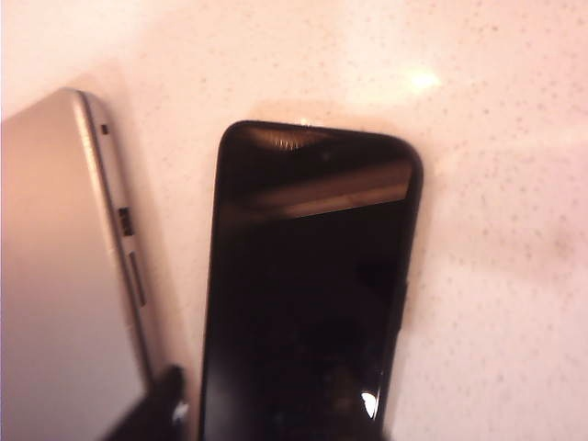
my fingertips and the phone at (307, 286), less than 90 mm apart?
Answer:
Yes
